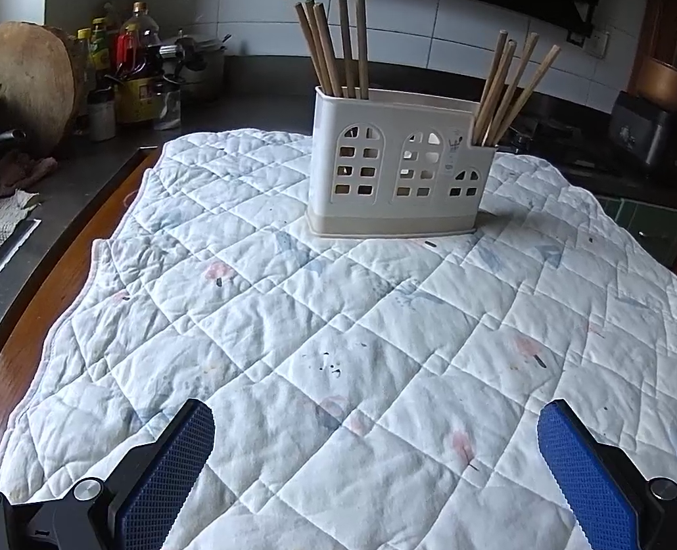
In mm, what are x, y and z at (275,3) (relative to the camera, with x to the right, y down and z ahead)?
(-201, -789, 983)

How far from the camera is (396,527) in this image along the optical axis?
17.9 cm

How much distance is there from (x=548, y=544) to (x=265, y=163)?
55.9 cm

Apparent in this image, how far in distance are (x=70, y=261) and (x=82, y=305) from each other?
0.10 meters

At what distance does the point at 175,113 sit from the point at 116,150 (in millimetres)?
174

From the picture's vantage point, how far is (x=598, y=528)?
6.0 cm

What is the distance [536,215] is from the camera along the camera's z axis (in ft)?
1.69

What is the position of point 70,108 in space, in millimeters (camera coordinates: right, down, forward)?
(-485, -297, 563)

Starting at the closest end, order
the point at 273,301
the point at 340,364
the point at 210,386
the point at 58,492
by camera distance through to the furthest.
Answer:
the point at 58,492
the point at 210,386
the point at 340,364
the point at 273,301

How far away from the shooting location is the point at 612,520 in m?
0.06

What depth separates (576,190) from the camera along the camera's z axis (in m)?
0.63

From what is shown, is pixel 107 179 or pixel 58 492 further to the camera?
pixel 107 179

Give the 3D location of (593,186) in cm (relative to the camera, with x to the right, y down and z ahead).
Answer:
(62.3, -22.7, 84.2)

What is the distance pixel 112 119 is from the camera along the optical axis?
2.350 feet

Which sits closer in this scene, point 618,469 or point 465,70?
point 618,469

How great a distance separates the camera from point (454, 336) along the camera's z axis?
303 mm

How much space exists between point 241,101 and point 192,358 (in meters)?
0.92

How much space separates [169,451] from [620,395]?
317mm

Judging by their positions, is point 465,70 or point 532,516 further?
point 465,70

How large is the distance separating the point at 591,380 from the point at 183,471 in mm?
301

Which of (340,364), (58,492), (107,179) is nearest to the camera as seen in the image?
(58,492)

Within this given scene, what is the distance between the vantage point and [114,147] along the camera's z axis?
68.4 centimetres

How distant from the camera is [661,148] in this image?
0.86 meters
